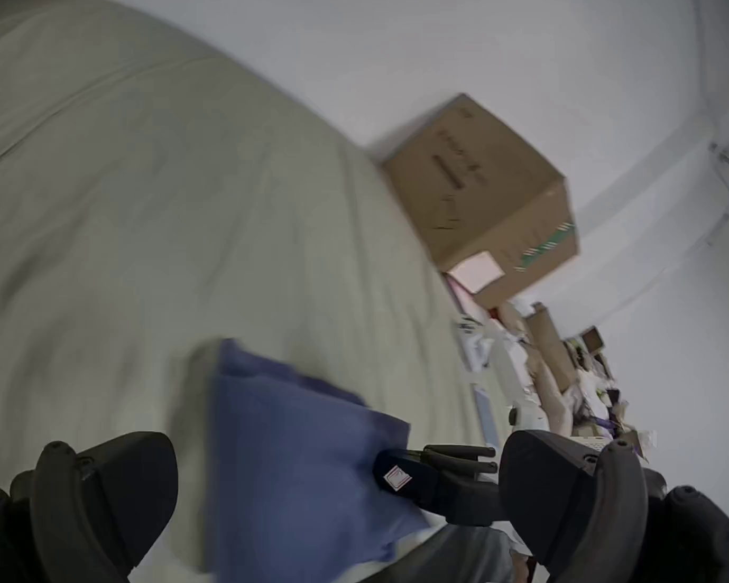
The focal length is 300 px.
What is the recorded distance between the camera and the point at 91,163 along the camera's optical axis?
18.7cm

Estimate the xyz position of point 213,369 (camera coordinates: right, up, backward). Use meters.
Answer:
(-0.111, -0.058, -0.200)

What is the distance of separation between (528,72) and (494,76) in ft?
0.639

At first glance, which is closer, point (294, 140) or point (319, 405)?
point (319, 405)

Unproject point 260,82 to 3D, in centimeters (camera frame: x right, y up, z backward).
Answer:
(-29.4, 62.3, -71.6)

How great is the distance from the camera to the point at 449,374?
534 millimetres

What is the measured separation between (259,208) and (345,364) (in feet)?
0.734

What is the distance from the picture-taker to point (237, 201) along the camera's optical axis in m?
0.335

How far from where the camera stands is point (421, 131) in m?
1.138

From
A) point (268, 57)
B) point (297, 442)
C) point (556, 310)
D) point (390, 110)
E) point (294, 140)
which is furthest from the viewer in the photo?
point (556, 310)

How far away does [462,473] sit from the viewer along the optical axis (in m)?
0.194

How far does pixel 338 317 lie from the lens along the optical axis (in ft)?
1.189

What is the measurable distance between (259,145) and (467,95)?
99.5 centimetres

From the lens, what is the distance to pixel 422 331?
54.3cm

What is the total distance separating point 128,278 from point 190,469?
0.145 metres

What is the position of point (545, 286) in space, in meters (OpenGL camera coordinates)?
(1.576, 0.050, -2.327)

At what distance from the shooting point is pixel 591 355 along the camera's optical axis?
2.332 meters

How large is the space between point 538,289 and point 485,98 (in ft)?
5.879

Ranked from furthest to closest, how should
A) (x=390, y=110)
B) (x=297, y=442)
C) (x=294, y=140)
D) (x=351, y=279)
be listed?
(x=390, y=110), (x=294, y=140), (x=351, y=279), (x=297, y=442)

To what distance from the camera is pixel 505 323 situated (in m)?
1.254

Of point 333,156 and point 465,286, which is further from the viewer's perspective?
point 465,286

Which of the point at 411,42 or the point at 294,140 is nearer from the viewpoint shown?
the point at 294,140

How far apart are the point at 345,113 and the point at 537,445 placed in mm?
1184
